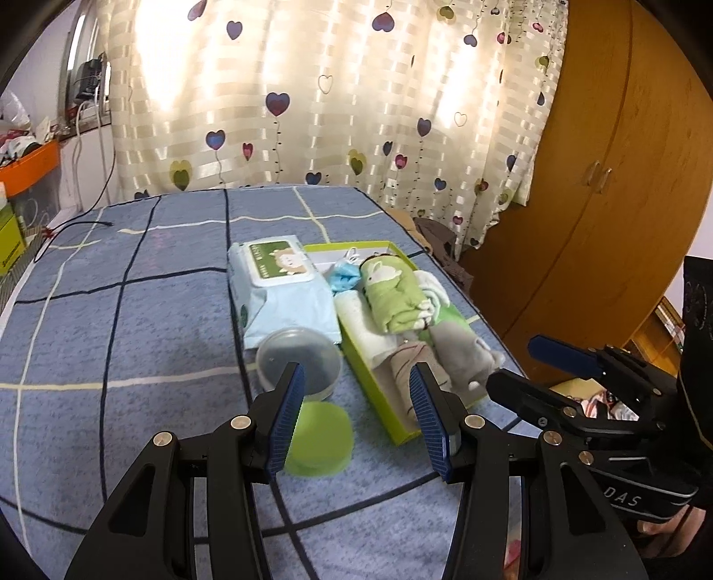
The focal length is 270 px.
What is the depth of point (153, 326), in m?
0.253
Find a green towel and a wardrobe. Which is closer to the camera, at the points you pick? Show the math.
Green towel: pixel (399, 304), depth ≈ 25.6 cm
Wardrobe: pixel (578, 267), depth ≈ 70.9 cm
Depths: 25.6 < 70.9
Closer to the camera: green towel
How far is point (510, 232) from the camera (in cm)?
93.5
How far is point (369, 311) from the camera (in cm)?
30.2
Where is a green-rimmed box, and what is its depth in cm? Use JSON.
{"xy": [384, 401], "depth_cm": 23.0}
